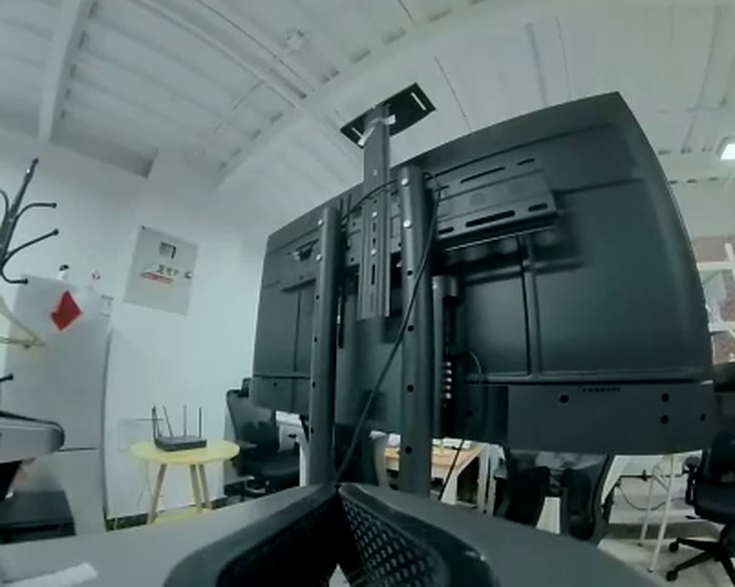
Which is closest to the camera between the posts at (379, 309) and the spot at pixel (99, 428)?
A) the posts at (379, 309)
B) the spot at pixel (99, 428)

A

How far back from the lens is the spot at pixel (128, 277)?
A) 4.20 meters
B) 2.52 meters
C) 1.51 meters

C

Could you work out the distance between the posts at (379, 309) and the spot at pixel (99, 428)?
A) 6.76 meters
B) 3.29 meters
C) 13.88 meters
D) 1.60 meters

D

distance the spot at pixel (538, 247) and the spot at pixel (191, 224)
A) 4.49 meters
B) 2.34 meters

B

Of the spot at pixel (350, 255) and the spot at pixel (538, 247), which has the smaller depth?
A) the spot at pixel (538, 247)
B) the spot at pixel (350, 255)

A

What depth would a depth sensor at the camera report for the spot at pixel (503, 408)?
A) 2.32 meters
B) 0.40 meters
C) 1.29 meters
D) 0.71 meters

B

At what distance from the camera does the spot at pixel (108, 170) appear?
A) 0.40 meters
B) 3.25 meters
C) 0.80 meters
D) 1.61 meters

D

